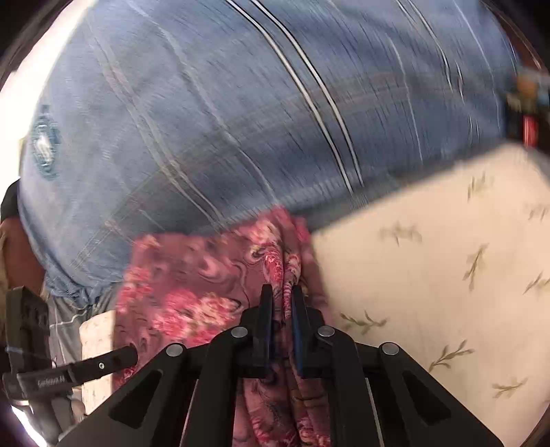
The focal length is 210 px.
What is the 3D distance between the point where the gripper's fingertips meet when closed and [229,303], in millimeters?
37

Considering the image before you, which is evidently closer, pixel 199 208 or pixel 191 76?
pixel 191 76

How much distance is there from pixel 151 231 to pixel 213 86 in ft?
0.694

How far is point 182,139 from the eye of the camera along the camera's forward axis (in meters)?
0.198

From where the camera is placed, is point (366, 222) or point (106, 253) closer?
point (366, 222)

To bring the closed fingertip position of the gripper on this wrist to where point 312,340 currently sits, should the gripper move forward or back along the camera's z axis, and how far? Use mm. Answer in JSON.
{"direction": "back", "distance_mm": 59}

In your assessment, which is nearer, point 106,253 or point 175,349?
point 175,349

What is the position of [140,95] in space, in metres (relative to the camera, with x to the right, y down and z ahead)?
(-0.156, -0.157, 0.164)

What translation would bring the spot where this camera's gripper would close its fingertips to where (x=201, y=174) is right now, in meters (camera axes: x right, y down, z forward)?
(-0.087, -0.103, 0.091)

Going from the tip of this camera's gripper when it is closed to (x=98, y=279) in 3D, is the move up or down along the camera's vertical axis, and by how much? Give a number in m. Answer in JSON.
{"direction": "down", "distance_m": 0.067}

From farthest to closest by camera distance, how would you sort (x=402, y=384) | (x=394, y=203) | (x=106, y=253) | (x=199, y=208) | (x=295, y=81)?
(x=106, y=253) > (x=199, y=208) > (x=295, y=81) > (x=394, y=203) > (x=402, y=384)

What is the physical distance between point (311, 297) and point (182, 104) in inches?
8.45

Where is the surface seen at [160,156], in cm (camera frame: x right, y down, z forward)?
(-13.9, -9.1, 21.1)

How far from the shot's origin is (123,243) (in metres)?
0.284

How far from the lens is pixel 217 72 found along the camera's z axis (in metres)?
0.152

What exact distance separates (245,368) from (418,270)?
97mm

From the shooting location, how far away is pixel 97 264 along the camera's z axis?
0.321 m

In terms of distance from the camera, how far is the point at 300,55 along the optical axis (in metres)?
0.137

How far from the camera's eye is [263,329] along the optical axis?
0.078m

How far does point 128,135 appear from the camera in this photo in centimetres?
19.4

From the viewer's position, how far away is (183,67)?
147 millimetres

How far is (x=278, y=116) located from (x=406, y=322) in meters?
0.191

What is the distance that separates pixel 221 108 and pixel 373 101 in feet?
0.477

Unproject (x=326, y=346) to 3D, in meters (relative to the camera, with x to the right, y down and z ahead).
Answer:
(0.017, 0.039, 0.066)

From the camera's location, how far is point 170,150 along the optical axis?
206mm

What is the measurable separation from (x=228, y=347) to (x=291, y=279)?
0.201 ft

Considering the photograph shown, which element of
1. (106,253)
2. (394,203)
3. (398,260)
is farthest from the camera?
(106,253)
